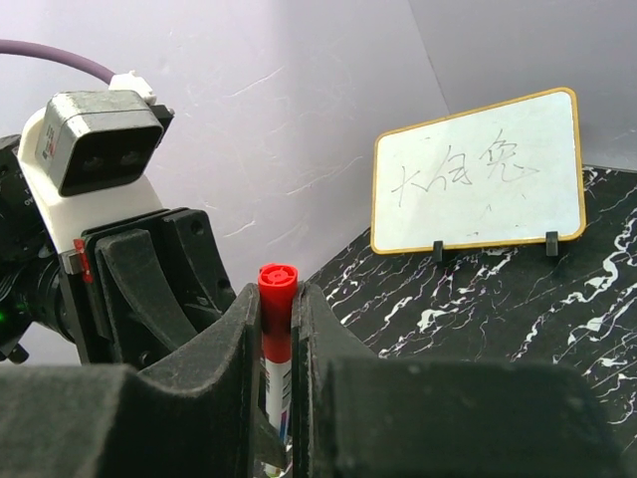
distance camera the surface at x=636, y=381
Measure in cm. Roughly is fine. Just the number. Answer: 40
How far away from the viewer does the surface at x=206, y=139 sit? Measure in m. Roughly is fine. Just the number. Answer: 0.66
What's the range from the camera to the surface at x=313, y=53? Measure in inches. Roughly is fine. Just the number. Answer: 28
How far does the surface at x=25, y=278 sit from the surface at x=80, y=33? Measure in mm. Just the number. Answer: 443
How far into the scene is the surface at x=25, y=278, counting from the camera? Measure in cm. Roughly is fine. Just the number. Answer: 25
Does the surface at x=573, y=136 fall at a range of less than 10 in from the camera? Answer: Nope
